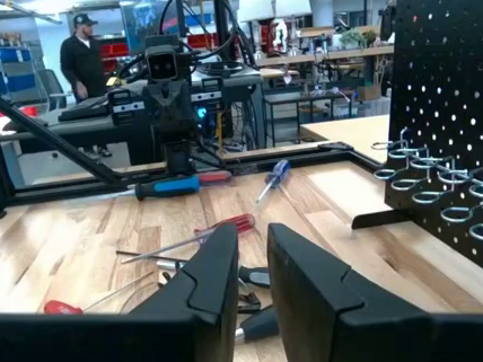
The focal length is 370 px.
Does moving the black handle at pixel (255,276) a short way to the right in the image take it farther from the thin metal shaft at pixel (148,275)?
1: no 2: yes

2

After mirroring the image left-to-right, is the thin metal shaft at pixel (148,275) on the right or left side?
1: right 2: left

1

